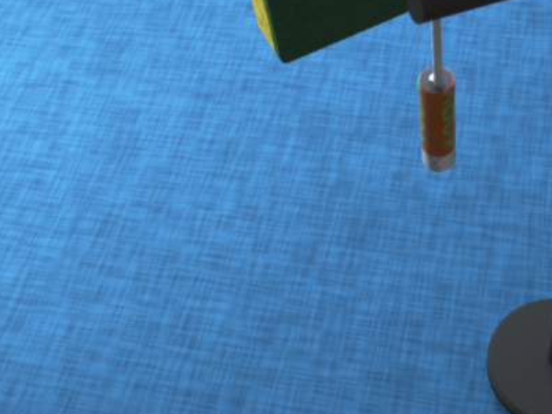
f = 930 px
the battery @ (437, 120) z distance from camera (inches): 14.2
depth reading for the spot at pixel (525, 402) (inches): 24.3
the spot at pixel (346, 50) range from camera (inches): 33.6
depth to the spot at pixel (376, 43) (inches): 33.6
